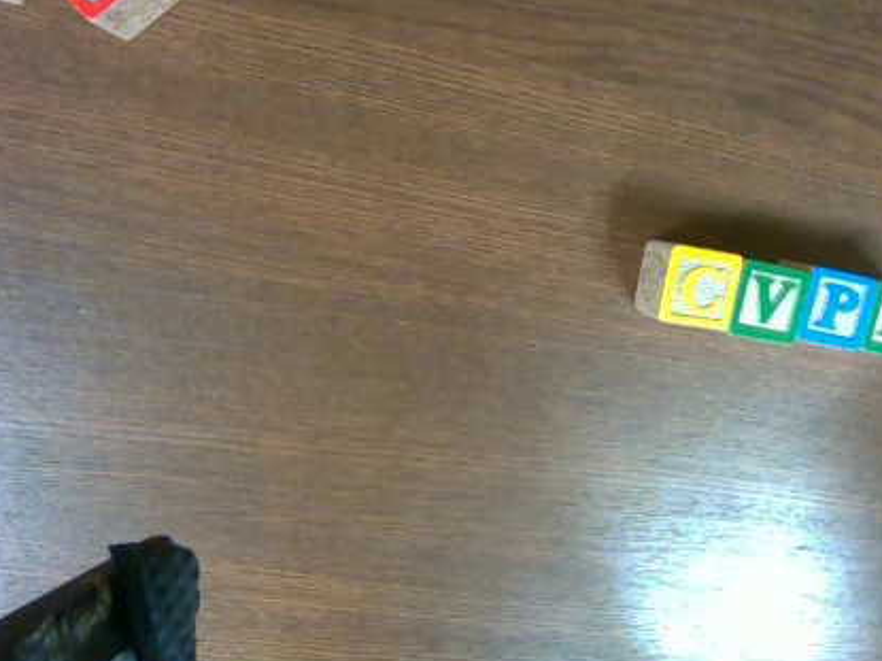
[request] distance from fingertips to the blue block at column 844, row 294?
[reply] About 224 mm.
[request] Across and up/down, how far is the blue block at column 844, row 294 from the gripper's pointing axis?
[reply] 124 mm to the right, 37 mm down.
